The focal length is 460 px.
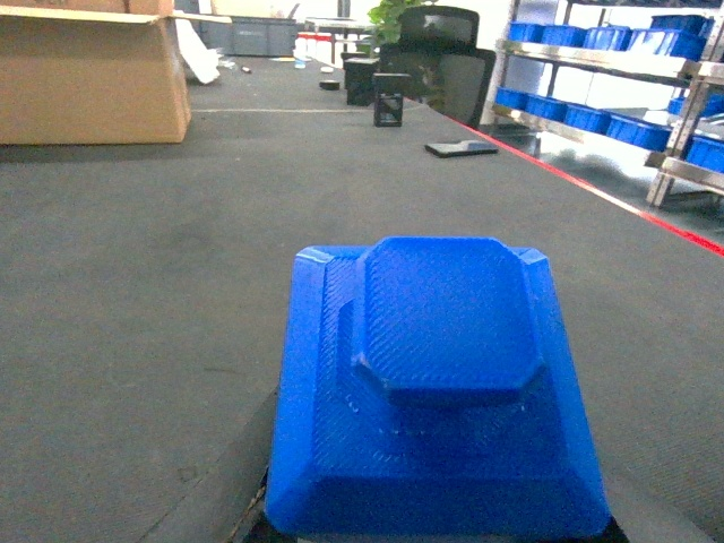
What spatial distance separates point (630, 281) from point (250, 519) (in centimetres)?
63.1

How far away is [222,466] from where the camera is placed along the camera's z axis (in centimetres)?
6.8

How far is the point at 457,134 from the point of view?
123.4 centimetres

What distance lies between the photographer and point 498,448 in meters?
0.06

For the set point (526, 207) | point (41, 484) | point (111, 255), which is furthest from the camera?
point (526, 207)

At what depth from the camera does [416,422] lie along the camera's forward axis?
6.3cm

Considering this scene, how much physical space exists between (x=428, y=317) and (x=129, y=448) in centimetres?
34.2

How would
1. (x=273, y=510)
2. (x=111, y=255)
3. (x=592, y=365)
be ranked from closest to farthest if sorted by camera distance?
(x=273, y=510), (x=592, y=365), (x=111, y=255)

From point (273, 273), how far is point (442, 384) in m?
0.51

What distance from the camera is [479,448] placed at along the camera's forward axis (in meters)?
0.06

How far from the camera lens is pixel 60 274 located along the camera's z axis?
52.4 cm

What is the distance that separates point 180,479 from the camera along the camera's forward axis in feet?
1.02

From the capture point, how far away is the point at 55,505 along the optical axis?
29.0 centimetres

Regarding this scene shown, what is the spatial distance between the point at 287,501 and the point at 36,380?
0.42 meters

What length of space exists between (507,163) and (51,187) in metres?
0.88

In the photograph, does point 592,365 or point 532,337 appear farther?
point 592,365

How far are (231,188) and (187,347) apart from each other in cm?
44.1

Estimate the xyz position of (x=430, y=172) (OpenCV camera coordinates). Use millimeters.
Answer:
(119, -226, 932)

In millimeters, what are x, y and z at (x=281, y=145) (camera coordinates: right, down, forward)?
(-208, -315, 1043)

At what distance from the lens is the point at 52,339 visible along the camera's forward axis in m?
0.42

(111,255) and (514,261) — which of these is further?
(111,255)

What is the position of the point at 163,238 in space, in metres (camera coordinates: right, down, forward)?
(-0.282, -0.061, 0.617)

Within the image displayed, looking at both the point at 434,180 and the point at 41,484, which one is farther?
the point at 434,180
